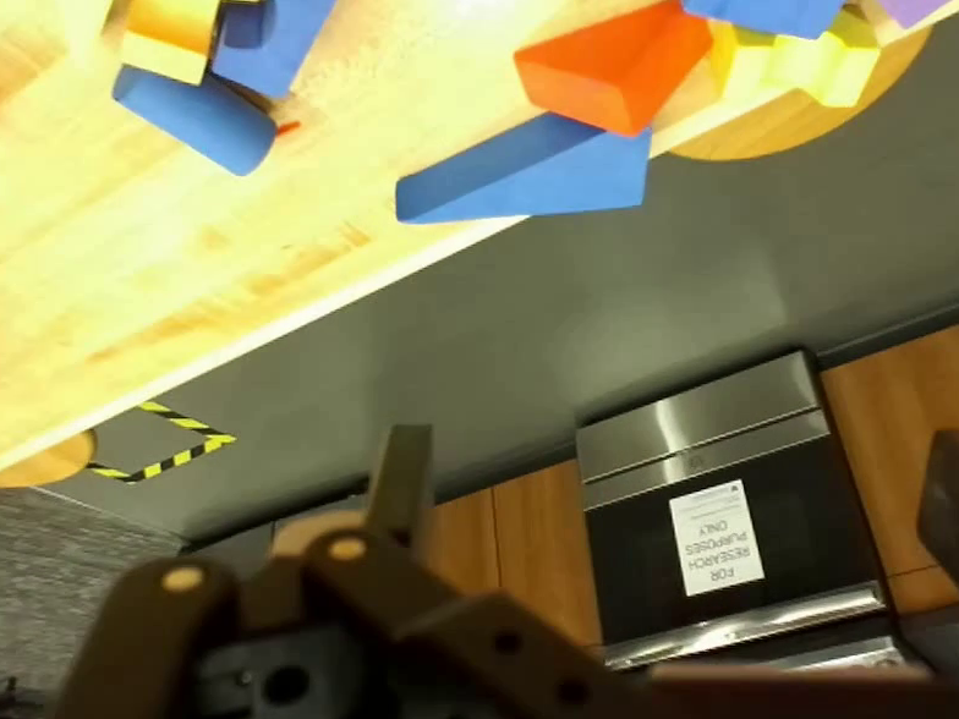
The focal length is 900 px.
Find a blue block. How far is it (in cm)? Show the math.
Position in the image: (555, 168)
Opposite edges: (414, 173), (649, 157)
Size in pixels = √((649 - 414)² + (173 - 157)²) = 236 px
Physical size ≈ 14.1 cm
Distance = focal length × physical size / size in pixels = 900 × 14.1 / 236 = 53.8 cm
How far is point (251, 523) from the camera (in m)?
3.15
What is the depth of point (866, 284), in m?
2.23
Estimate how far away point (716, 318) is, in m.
2.31
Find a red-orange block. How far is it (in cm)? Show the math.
Position in the image: (604, 72)
Opposite edges: (539, 106), (710, 47)
Size in pixels = √((710 - 539)² + (106 - 47)²) = 181 px
Physical size ≈ 9.5 cm
Distance = focal length × physical size / size in pixels = 900 × 9.5 / 181 = 47.2 cm
